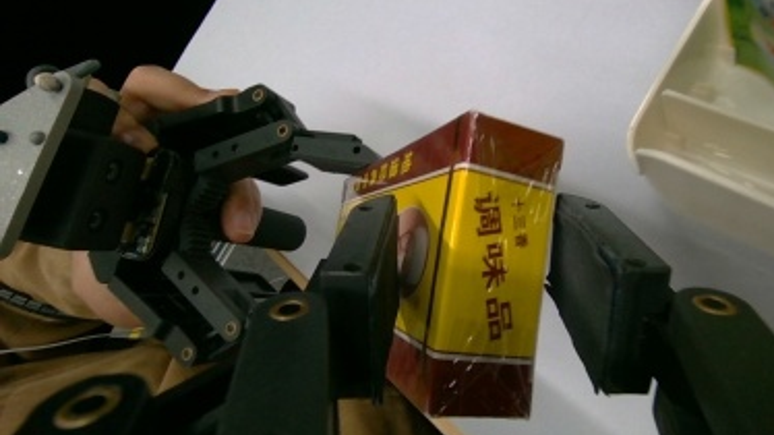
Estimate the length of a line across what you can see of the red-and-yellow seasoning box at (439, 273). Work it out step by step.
True size: about 6.3 cm
Edges: (422, 411), (459, 117)
Size in pixels = sqrt((459 - 422)^2 + (411 - 117)^2) = 296 px
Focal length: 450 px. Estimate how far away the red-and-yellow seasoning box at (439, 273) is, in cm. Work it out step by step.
Distance from the camera = focal length * true size / size in pixels = 450 * 6.3 / 296 = 9.6 cm
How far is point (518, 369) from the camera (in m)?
0.10
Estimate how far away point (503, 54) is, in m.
0.31
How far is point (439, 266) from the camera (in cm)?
9.8
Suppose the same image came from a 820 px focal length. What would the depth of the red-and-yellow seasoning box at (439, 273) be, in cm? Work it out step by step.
Distance from the camera = focal length * true size / size in pixels = 820 * 6.3 / 296 = 17.5 cm
